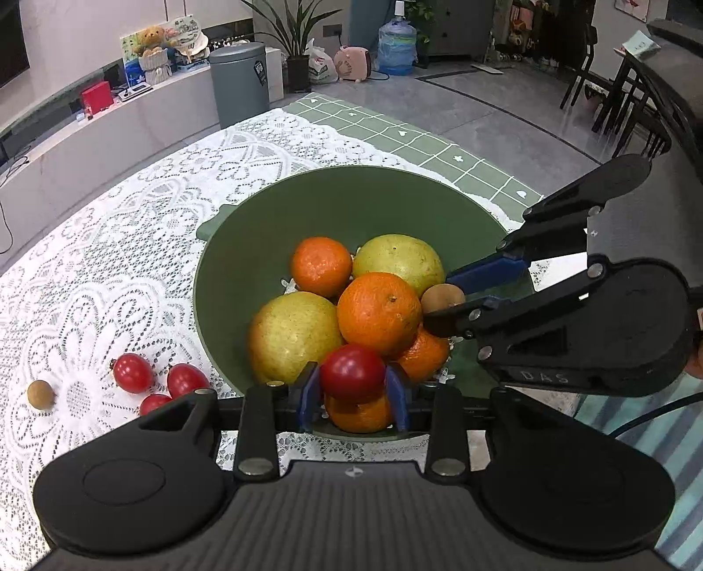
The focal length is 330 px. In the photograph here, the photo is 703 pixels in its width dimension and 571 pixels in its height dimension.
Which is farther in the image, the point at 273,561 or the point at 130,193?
the point at 130,193

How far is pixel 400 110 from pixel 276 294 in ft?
5.242

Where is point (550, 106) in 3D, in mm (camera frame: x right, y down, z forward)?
(1586, -1504, 1957)

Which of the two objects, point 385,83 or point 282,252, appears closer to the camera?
point 282,252

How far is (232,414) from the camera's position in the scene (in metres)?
0.093

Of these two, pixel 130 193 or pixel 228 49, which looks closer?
pixel 130 193

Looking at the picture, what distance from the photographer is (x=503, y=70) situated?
99.14 inches

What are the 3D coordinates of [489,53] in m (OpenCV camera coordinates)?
(1.434, -2.529, 2.542)

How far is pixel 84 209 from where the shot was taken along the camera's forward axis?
0.341 m

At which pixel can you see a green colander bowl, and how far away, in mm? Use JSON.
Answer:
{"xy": [273, 229], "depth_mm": 231}

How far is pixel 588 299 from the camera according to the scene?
9.3cm

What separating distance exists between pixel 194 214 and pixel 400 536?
0.360m

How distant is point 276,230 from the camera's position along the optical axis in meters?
0.234

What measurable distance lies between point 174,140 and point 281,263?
1442mm

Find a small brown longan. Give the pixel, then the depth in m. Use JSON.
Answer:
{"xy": [442, 299], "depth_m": 0.189}

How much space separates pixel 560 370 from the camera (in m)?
0.088

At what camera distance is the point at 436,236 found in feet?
0.813

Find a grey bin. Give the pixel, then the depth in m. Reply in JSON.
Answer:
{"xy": [240, 81], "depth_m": 1.104}

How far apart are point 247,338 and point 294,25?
1.882 m

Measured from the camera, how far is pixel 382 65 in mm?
1891

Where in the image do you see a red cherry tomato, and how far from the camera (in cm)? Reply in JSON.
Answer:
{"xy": [353, 374], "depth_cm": 14.4}
